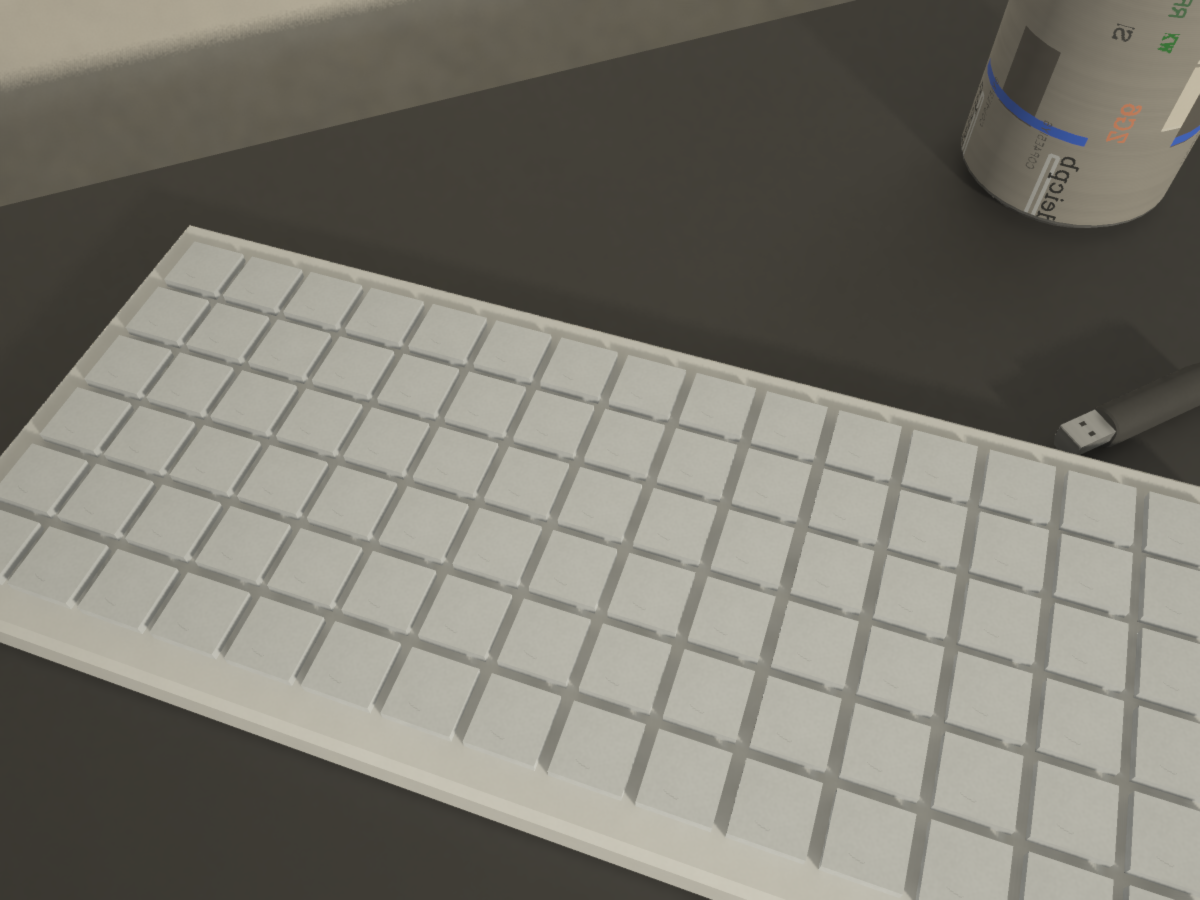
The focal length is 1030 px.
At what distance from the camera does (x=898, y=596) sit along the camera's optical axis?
0.234 meters

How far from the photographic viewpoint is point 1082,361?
295 mm

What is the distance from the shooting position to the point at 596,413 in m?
0.268

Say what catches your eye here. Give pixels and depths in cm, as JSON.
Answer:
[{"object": "keyboard", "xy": [618, 590], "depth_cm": 23.5}]

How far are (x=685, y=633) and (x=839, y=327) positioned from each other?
0.382 ft

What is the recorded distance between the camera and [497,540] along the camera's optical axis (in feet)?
0.796

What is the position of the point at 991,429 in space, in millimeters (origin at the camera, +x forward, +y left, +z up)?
(281, -107, 6)

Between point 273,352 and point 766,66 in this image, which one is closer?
point 273,352

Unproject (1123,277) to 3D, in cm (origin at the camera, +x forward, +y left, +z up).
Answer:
(31.3, -15.9, 5.3)

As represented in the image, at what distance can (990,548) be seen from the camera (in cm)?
24.1

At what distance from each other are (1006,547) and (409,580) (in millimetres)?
139

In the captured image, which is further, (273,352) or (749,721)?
(273,352)

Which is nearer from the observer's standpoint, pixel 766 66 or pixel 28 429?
pixel 28 429

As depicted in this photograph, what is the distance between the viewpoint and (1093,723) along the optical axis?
0.711ft

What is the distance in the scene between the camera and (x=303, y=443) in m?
0.259

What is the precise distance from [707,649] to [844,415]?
0.242 feet

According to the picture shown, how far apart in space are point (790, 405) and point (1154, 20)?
13.5 centimetres

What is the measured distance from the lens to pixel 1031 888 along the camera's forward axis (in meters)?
0.198
